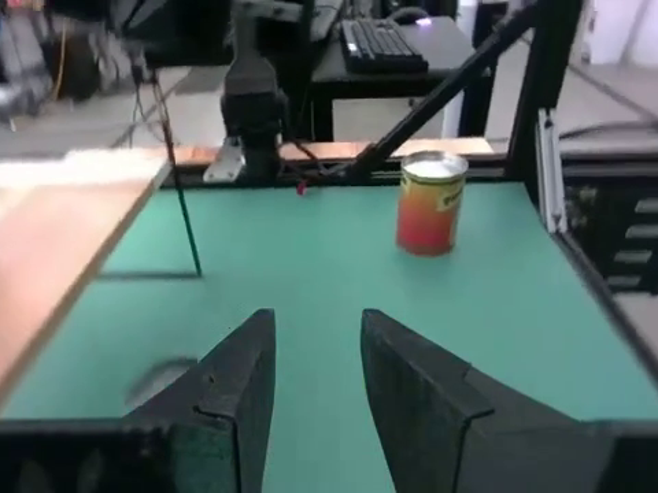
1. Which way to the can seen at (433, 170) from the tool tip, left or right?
Right
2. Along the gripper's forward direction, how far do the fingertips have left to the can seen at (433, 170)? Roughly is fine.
36cm
